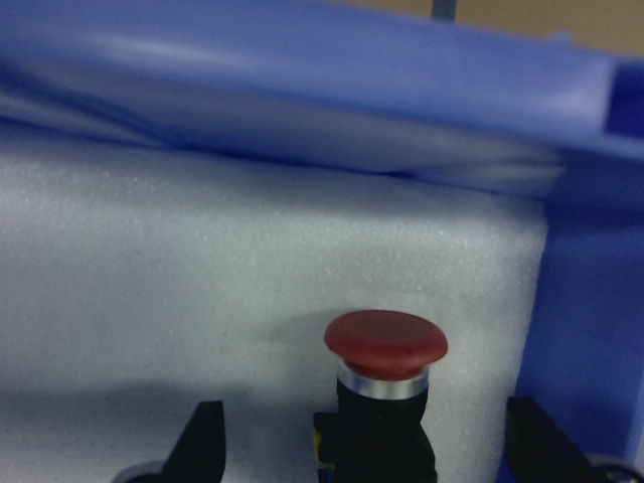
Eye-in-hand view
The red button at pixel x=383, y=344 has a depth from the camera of 14.0 cm.
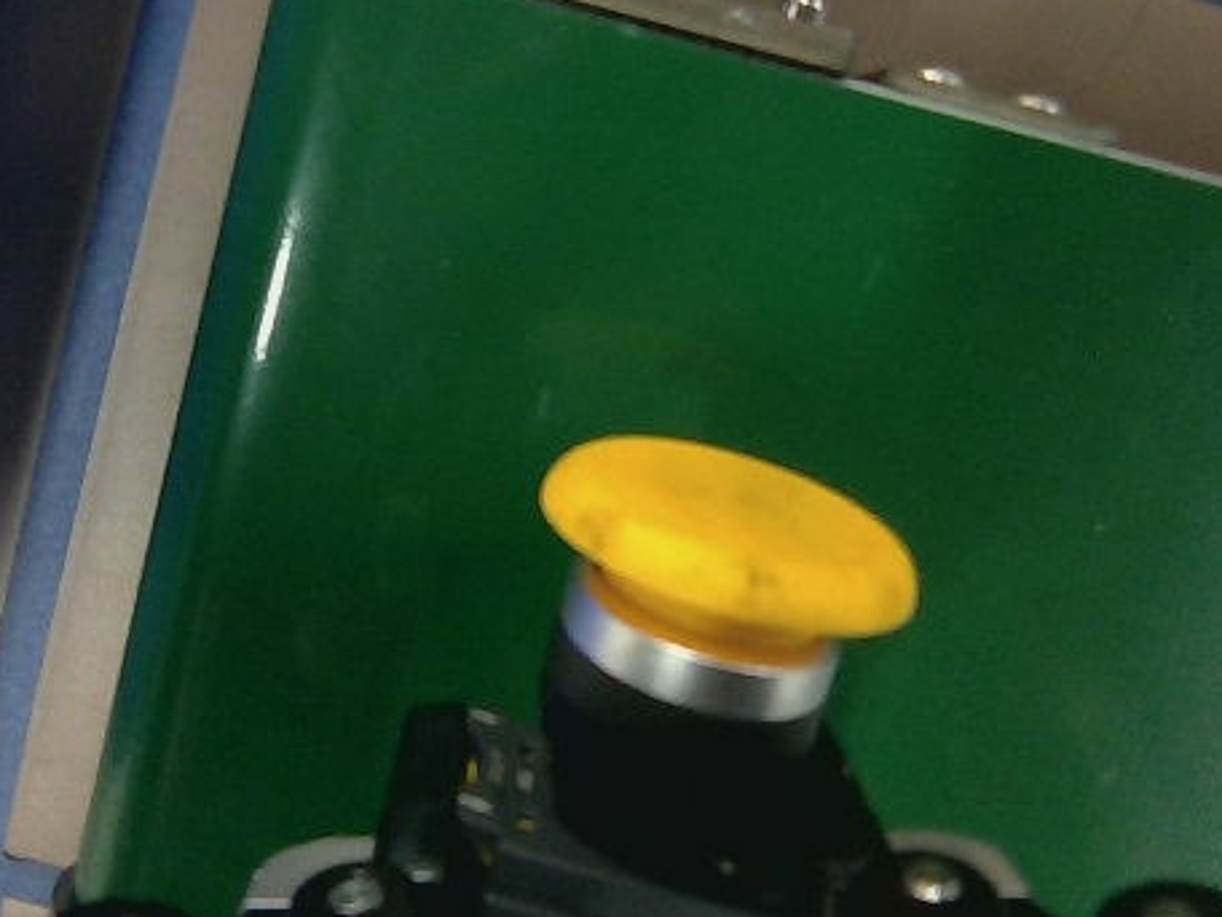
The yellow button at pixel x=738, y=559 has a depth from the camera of 13.5 cm.
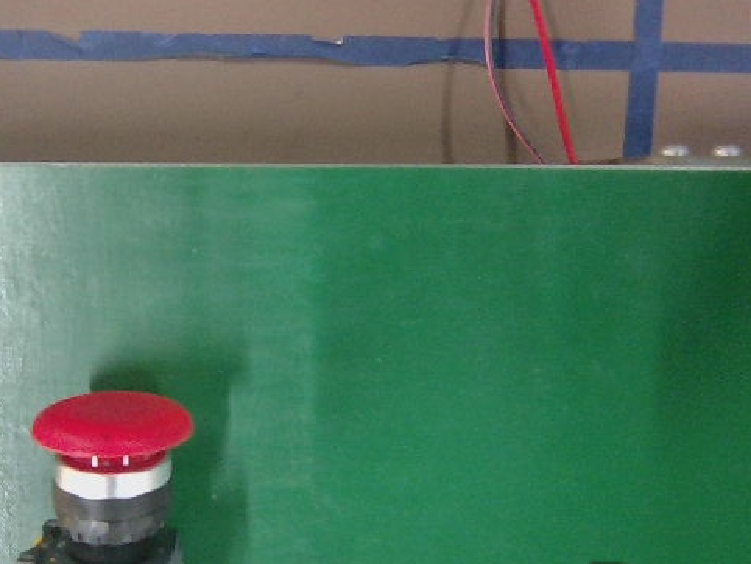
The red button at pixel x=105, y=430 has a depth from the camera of 17.4 cm.
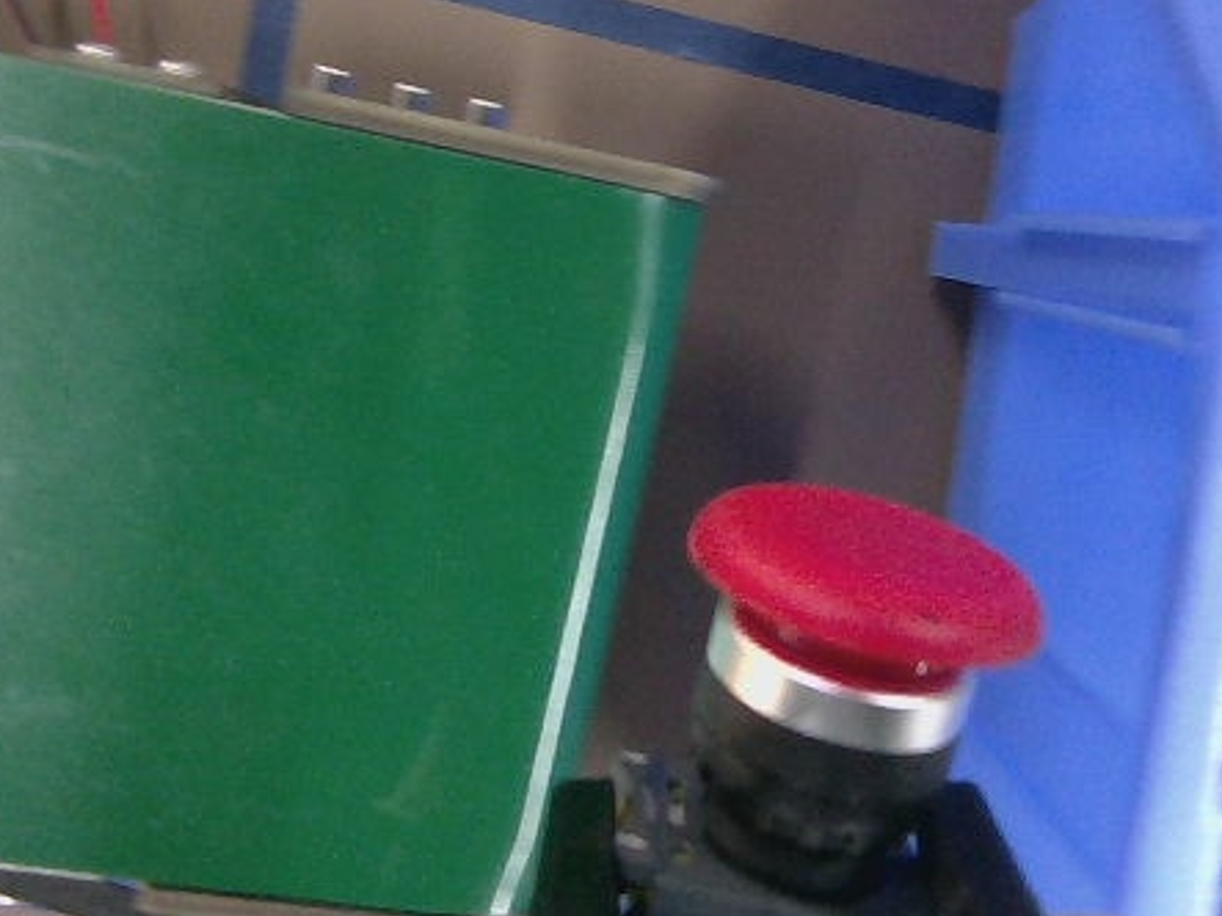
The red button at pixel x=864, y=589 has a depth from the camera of 14.1 cm.
